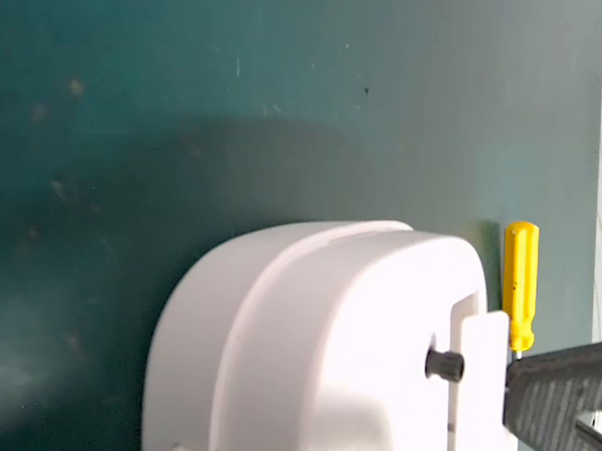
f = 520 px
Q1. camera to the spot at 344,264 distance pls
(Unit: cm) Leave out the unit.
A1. 8.8

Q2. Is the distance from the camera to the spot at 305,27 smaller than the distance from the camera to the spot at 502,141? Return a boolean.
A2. True

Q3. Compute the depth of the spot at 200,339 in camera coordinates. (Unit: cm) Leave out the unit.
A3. 8.7

